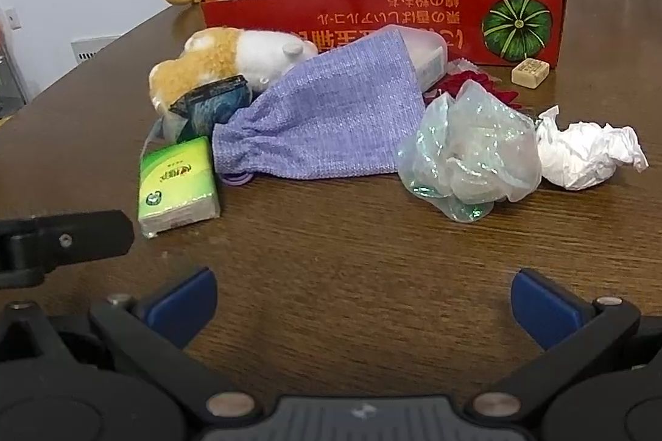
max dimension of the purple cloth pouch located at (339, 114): 136 mm.
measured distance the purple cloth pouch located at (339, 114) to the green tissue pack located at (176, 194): 114 mm.
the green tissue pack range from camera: 249 mm.
